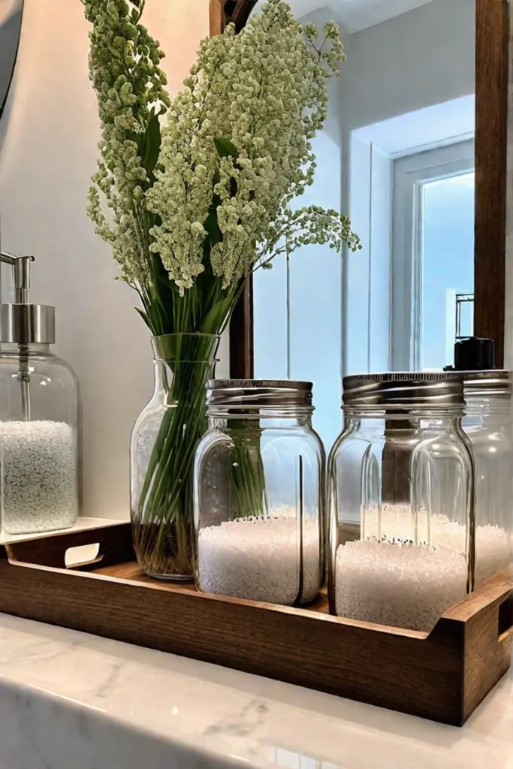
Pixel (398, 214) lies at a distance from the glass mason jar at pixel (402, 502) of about 27.9 centimeters.
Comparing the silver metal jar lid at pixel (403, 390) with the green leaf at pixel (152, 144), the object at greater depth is the green leaf.
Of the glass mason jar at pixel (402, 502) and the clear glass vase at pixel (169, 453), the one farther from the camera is the clear glass vase.
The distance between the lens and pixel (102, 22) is 74.0 centimeters.
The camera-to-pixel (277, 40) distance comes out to 75.6 centimeters.
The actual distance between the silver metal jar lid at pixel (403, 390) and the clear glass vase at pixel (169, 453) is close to 23.1 centimeters.
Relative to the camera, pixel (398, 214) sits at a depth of 83.2 centimeters.
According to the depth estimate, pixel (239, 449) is 70.9 centimeters from the camera.
